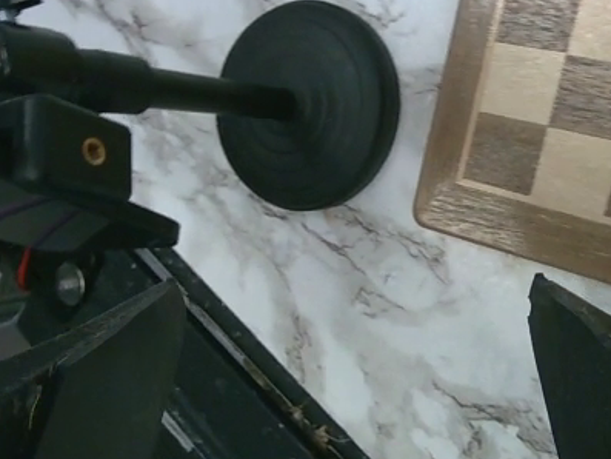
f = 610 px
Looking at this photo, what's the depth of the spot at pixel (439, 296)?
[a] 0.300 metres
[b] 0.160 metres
a
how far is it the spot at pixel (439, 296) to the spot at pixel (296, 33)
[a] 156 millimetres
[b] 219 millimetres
a
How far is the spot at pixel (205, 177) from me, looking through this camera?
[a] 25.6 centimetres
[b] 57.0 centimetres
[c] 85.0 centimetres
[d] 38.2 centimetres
d
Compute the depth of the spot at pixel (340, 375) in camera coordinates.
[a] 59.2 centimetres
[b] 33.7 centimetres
b
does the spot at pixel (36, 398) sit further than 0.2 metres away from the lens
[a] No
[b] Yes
a
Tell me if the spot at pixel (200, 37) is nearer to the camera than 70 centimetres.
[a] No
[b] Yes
b
